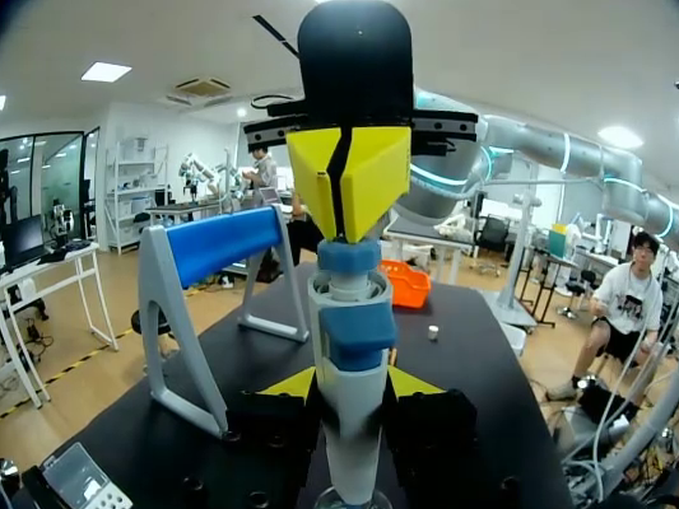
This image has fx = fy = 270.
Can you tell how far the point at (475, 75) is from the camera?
2.395 metres

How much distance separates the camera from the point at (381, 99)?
0.136 metres

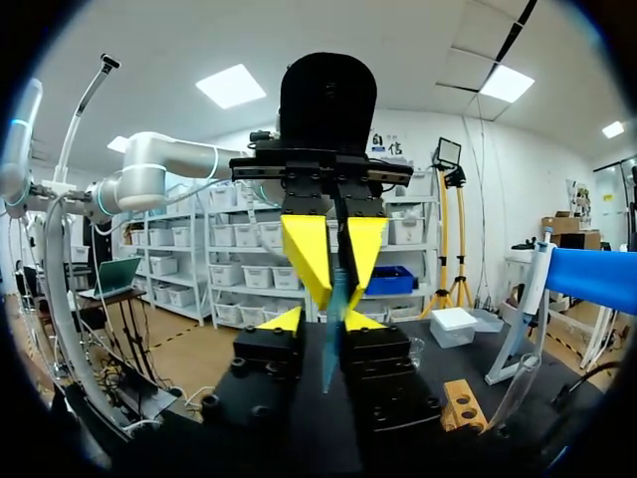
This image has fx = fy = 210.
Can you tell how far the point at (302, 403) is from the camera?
0.285 metres

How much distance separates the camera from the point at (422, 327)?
0.566 metres

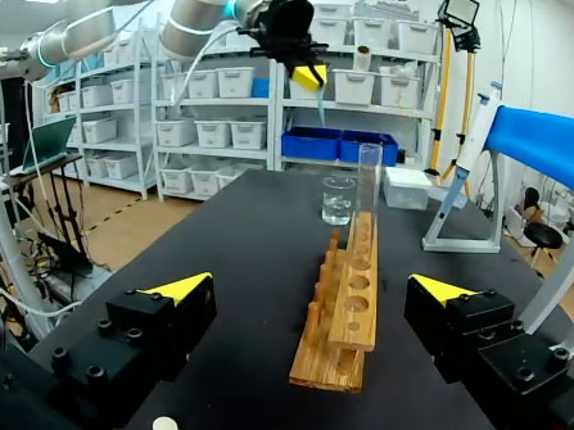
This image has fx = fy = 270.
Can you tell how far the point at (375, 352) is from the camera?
0.258 metres

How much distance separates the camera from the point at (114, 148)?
2.441 metres

